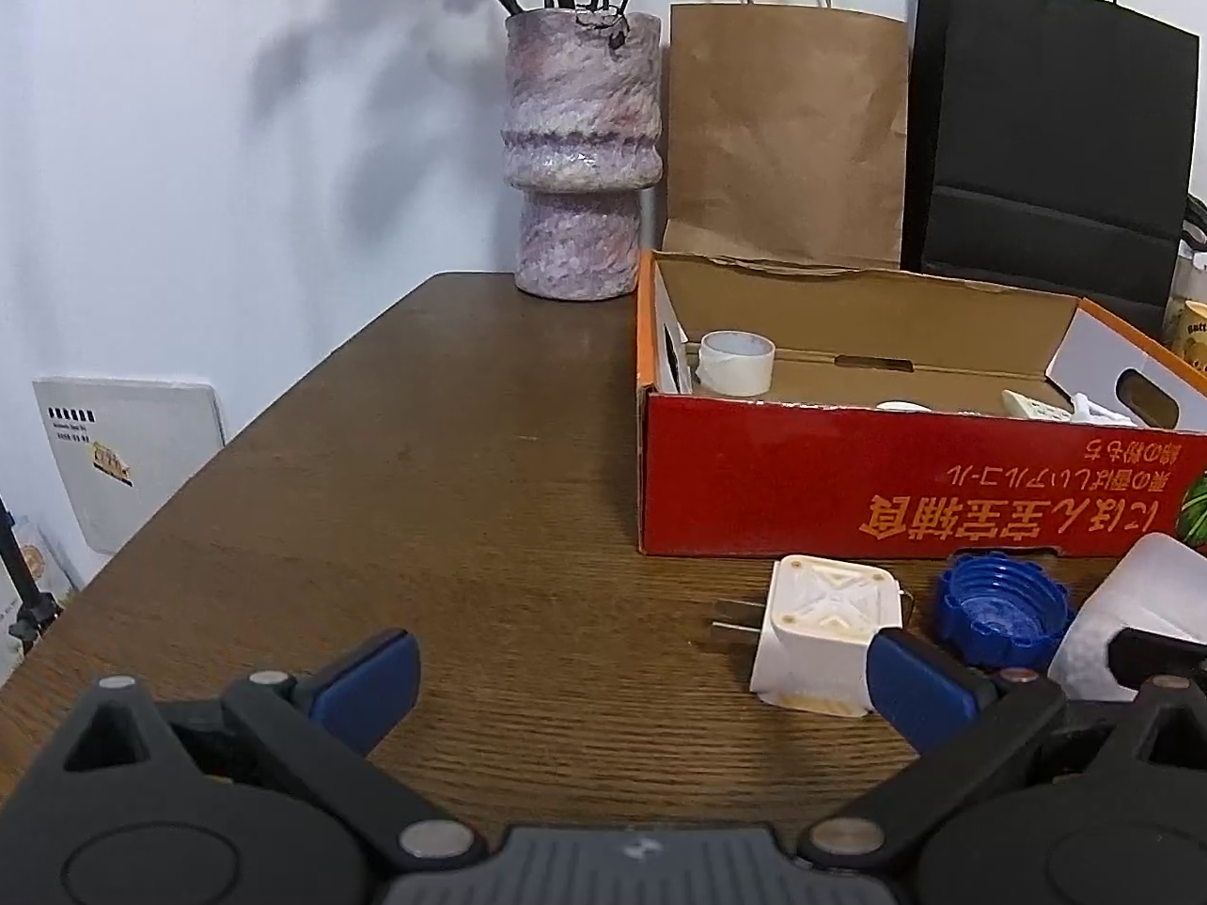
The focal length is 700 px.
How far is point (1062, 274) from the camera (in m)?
0.51
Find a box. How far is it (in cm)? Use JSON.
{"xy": [797, 468], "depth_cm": 25.4}
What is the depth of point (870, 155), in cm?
52.6
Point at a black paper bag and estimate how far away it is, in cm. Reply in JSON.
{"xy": [1053, 103], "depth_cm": 44.6}
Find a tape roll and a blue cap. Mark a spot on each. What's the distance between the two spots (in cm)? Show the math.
Tape roll: pixel (734, 366), depth ≈ 40.4 cm
Blue cap: pixel (1001, 608), depth ≈ 23.0 cm
Difference in the image plane ≈ 13.4 cm
Depth difference = 40.4 − 23.0 = 17.4 cm
Total distance = √(difference in the image plane² + depth difference²) = √(13.4² + 17.4²) = 22.0 cm
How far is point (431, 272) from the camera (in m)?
0.69
